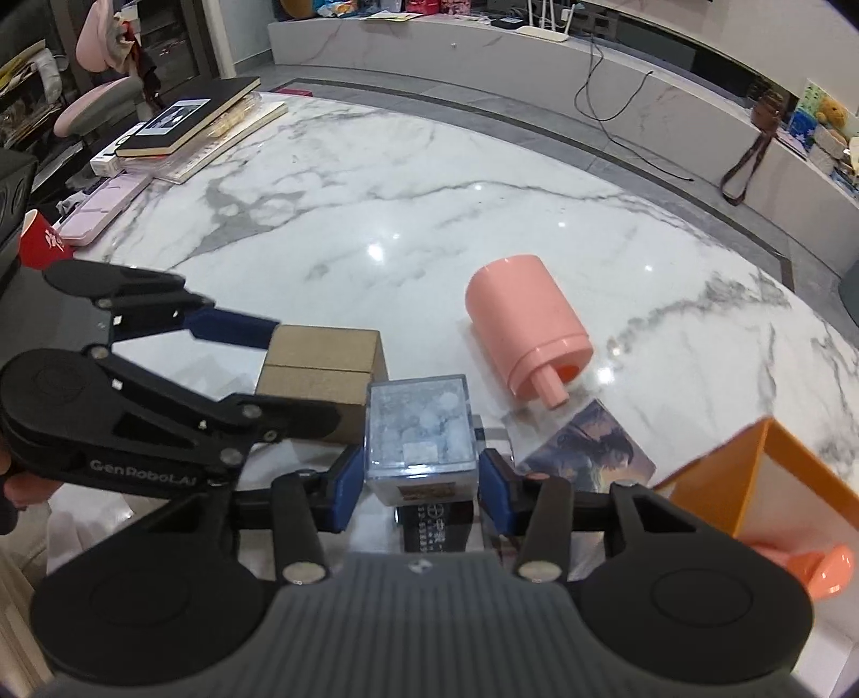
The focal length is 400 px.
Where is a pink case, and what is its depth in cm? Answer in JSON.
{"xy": [104, 209], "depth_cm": 37.1}
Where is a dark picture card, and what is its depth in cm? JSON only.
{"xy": [591, 445], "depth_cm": 19.3}
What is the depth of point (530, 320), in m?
0.211
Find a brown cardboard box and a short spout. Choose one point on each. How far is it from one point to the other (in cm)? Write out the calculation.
Brown cardboard box: at (321, 369), depth ~ 19.0 cm
Short spout: at (548, 386), depth ~ 20.0 cm
Difference in the image plane ~ 11.4 cm
Depth difference = 20.0 - 19.0 = 1.0 cm
Straight-line distance = sqrt(difference in the image plane**2 + depth difference**2) = sqrt(11.4**2 + 1.0**2) = 11.4 cm
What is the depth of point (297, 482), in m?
0.089
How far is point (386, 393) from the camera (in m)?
0.155
